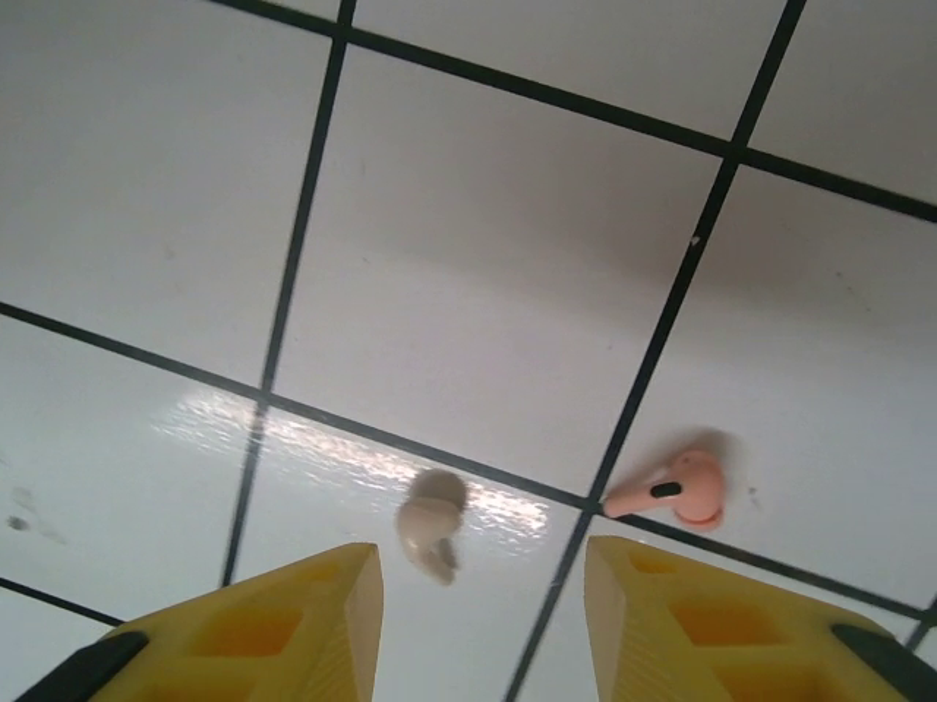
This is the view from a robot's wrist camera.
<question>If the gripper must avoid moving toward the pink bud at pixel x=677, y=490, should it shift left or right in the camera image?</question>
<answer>Left.</answer>
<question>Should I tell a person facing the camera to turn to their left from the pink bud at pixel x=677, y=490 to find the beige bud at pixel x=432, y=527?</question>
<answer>No.</answer>
